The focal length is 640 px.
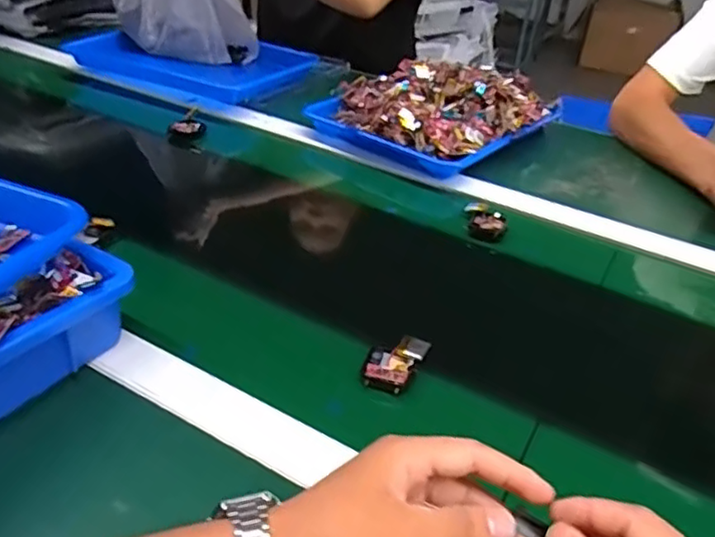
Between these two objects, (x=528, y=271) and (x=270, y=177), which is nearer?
(x=270, y=177)

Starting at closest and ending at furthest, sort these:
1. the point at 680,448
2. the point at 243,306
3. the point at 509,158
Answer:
the point at 243,306 → the point at 509,158 → the point at 680,448

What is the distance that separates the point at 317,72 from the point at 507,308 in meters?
0.653

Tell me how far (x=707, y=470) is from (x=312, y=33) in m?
1.002

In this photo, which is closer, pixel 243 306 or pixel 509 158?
pixel 243 306

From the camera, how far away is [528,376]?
136.2 cm

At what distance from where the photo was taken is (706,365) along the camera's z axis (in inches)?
39.54

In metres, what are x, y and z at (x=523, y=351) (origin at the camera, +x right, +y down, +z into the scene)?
(0.357, 0.178, 1.366)

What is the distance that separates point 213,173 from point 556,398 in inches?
32.64

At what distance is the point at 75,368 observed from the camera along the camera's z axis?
0.436 metres

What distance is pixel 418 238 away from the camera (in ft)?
4.455

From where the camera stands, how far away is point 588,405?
1.295 metres

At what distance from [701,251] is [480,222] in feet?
0.806

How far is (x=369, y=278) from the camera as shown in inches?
56.42

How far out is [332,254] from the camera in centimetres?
142.7

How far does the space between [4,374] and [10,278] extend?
5.8cm

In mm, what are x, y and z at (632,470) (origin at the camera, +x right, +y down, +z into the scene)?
(401, 295, 929)

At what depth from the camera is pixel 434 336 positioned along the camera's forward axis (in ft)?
4.686

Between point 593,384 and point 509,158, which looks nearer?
point 509,158

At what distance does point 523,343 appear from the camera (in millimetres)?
1364

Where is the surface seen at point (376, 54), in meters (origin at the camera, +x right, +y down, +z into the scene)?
(0.034, -0.390, 1.157)

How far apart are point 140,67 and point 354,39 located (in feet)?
1.228

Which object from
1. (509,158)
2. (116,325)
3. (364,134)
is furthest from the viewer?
(509,158)
